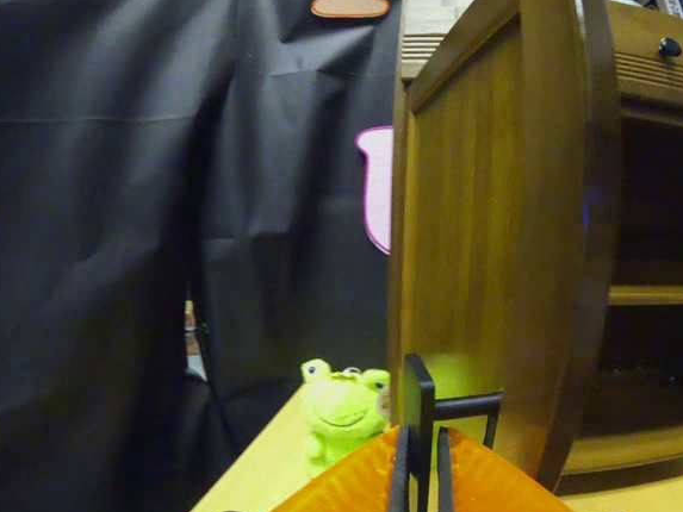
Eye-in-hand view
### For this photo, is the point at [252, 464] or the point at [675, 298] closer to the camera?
point at [675, 298]

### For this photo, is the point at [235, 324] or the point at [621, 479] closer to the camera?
point at [621, 479]

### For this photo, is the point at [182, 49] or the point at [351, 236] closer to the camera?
point at [182, 49]

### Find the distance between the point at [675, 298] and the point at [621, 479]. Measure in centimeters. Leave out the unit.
37.0

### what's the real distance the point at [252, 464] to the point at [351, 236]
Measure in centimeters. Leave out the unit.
50.3

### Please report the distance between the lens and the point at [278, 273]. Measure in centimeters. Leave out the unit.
71.5

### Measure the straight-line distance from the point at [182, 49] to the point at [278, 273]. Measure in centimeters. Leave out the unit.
49.6

